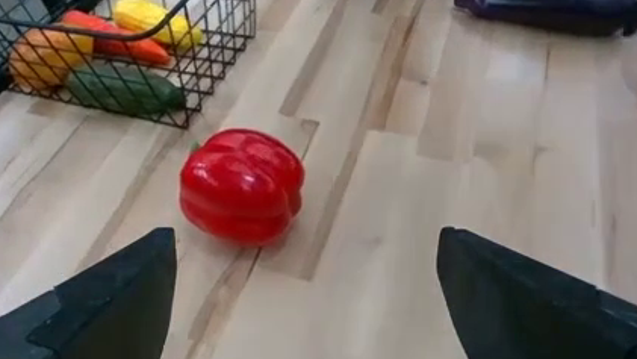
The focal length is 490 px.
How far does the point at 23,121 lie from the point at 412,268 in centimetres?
40.6

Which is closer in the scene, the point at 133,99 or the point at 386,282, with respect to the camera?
the point at 386,282

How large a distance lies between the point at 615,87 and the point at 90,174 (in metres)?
0.470

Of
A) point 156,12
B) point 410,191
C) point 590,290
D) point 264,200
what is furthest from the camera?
point 156,12

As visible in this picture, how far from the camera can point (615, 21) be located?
482mm

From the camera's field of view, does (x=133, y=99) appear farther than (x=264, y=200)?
Yes

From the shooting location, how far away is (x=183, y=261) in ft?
1.173

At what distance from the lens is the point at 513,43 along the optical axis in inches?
19.80

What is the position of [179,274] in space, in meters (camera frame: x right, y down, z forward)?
(-0.102, 0.069, 0.350)

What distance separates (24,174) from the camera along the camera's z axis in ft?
1.389

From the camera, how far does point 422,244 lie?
35.9 centimetres

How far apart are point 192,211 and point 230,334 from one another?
0.086 meters

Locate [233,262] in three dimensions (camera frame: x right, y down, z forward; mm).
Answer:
(-63, 60, 355)

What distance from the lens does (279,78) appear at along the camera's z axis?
491 millimetres

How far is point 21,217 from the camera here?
39.2 centimetres

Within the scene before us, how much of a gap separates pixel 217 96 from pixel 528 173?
28.6 centimetres

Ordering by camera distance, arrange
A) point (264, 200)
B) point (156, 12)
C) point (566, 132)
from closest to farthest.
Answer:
point (264, 200), point (566, 132), point (156, 12)

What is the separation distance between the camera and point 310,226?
1.223ft

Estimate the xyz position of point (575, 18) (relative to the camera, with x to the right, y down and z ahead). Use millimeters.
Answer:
(245, -155, 493)

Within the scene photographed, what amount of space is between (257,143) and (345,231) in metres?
0.093

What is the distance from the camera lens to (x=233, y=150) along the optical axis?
0.332m

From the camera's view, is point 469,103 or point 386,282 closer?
point 386,282

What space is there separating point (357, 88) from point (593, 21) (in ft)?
0.762
